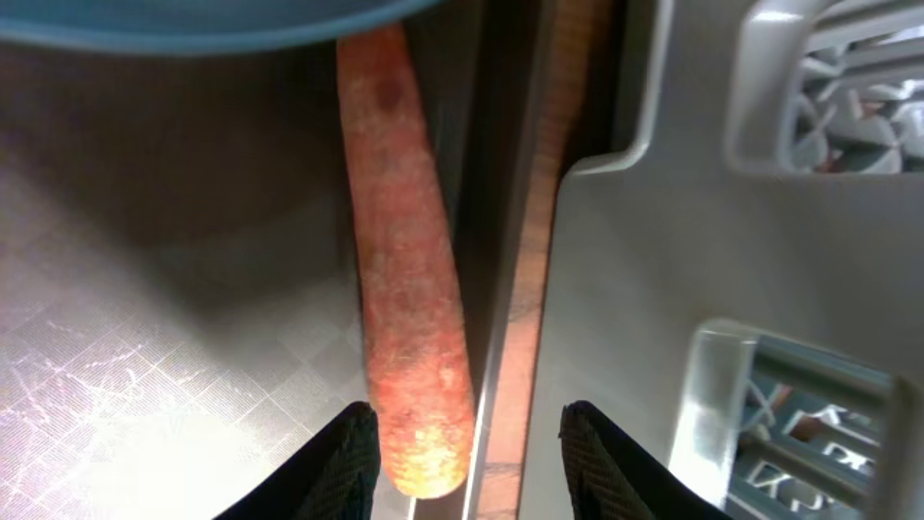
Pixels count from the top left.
**Question:** Say how far the tool tip is from the carrot. Give it in cm.
**Answer:** 3.8 cm

**Question:** Say how far the tool tip is from the brown tray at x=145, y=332. Give it in cm.
**Answer:** 7.9 cm

**Question:** Say how far the tool tip is from the dishwasher rack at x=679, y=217. Give it in cm.
**Answer:** 7.3 cm

